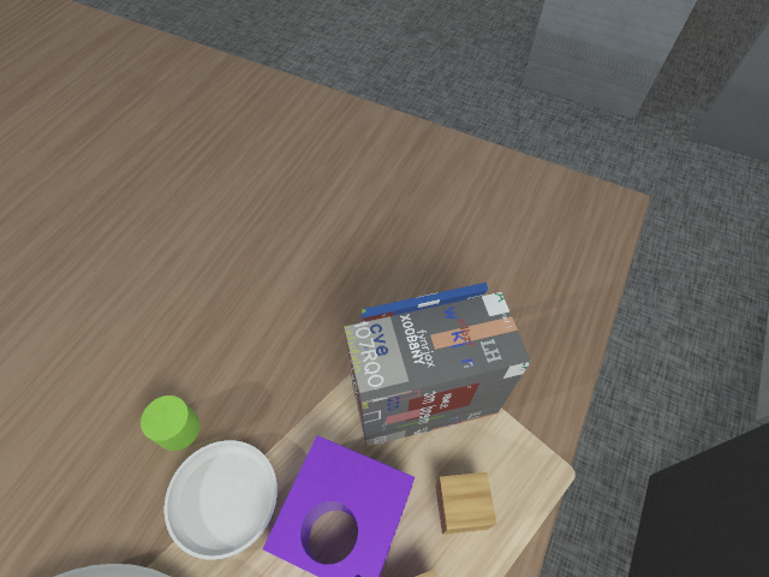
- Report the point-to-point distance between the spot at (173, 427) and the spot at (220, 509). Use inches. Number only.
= 3.0
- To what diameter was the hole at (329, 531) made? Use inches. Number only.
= 1.6
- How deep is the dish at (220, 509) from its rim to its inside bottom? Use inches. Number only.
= 0.4
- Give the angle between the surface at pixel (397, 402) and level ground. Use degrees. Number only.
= 90
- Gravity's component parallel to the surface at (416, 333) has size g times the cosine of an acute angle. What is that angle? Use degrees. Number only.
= 90
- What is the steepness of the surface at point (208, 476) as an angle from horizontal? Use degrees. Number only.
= 0
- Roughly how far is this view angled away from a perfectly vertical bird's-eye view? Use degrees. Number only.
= 31
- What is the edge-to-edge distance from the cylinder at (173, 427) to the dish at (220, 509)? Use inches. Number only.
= 0.6
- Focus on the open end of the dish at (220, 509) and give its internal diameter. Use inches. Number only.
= 3.3
